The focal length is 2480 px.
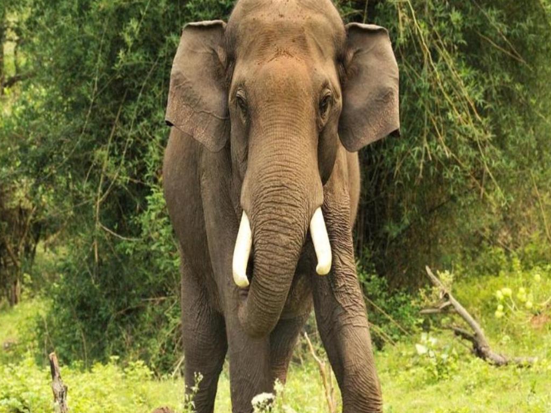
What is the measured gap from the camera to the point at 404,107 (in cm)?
2247

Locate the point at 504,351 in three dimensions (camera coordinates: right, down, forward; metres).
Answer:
(2.04, 1.29, 22.07)

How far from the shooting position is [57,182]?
25.0 m

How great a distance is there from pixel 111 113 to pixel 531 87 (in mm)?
4219

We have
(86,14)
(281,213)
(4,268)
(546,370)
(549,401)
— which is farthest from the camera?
(4,268)

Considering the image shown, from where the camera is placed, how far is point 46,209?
88.7 ft

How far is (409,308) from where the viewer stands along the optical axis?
24.0 m

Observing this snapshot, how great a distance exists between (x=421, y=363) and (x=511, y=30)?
4.52 metres

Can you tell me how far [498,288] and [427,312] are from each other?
6.97m

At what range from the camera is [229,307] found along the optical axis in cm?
1221

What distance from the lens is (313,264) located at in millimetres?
12113

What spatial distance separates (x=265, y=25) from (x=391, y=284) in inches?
554

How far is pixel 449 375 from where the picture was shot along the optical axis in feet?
63.5

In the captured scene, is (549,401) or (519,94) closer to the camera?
(549,401)

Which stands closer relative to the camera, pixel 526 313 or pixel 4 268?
pixel 526 313

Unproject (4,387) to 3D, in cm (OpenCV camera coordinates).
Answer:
(-181, 121, 1652)

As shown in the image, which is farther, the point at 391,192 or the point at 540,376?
the point at 391,192

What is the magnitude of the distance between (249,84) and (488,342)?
35.8 ft

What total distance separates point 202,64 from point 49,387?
5024mm

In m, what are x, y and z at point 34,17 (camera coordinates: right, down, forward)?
(-2.49, -1.96, 25.60)

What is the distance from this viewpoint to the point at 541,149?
83.6 feet

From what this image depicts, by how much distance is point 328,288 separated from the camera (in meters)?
12.0

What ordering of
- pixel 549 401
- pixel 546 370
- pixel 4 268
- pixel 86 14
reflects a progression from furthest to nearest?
pixel 4 268 → pixel 86 14 → pixel 546 370 → pixel 549 401
